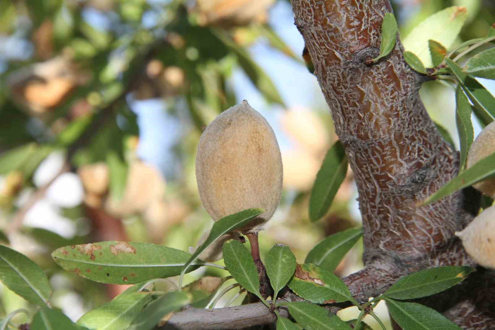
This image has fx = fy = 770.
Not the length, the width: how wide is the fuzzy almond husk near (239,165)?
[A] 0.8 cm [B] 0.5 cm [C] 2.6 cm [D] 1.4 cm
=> C
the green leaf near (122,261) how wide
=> 1.3 cm.
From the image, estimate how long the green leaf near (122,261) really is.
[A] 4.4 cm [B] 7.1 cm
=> A
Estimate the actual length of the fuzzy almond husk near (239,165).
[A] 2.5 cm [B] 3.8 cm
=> B
